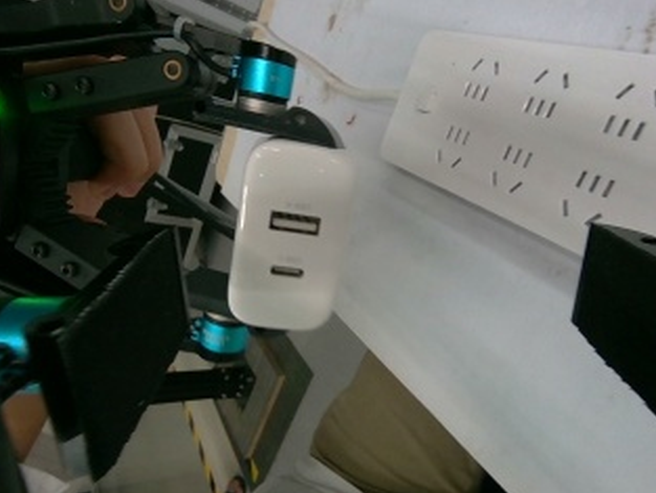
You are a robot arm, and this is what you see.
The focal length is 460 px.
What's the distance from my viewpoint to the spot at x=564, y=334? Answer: about 22.5 centimetres
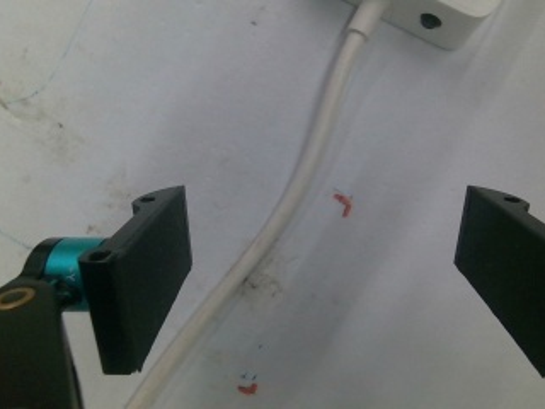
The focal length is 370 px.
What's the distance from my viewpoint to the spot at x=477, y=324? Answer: about 16.0 centimetres
